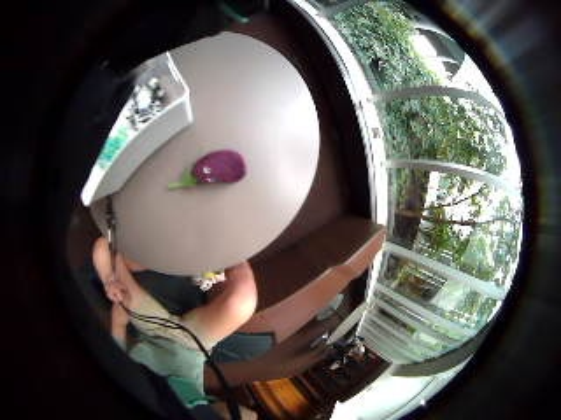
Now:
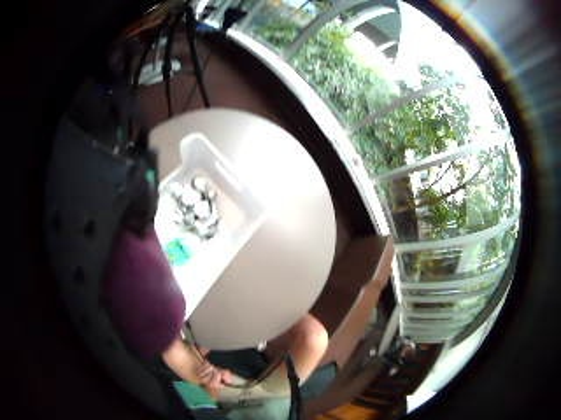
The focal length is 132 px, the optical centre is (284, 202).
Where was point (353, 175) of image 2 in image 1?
[367, 145]
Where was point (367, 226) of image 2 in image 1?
[363, 207]
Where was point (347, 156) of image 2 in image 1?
[369, 125]
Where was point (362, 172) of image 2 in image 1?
[378, 148]
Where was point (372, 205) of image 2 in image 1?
[378, 188]
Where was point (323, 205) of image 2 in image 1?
[305, 145]
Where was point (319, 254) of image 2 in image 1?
[278, 201]
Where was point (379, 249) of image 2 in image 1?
[366, 235]
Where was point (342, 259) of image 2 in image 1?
[323, 231]
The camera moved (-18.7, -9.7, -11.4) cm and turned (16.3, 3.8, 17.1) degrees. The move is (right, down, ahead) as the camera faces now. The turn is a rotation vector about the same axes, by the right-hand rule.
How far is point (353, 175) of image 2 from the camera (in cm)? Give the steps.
In image 1: (367, 145)
Lens distortion: too large to triangulate
Depth: about 122.4 cm
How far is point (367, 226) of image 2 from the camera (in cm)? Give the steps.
In image 1: (363, 207)
Lens distortion: too large to triangulate
Depth: about 143.6 cm
